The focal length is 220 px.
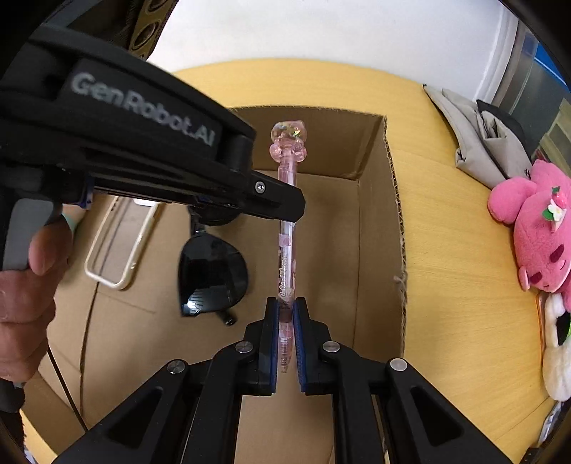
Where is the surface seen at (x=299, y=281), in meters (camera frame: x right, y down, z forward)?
(0.016, 0.034, 0.198)

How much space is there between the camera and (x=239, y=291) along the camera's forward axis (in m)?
0.18

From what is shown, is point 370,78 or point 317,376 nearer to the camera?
point 317,376

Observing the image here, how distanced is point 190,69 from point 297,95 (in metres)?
0.47

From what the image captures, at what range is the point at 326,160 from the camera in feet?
0.74

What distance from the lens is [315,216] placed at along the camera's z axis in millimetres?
226

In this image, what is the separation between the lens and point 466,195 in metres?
0.23

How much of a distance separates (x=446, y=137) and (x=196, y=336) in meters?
0.50

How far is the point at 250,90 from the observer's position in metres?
0.37

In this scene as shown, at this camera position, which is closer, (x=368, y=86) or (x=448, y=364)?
(x=448, y=364)

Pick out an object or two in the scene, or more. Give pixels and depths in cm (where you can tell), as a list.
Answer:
- clear phone case [121, 243]
- box floor [343, 257]: 20.6 cm
- pen [287, 228]: 12.2 cm

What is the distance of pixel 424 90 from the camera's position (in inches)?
15.05

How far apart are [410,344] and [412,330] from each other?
0.01 metres

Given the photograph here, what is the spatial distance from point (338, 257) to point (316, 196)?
0.239 feet

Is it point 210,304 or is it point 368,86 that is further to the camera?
point 368,86

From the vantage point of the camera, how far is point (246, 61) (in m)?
0.48

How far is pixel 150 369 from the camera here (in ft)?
0.52

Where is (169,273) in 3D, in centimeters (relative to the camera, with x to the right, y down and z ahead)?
(-11.3, 3.0, 20.1)
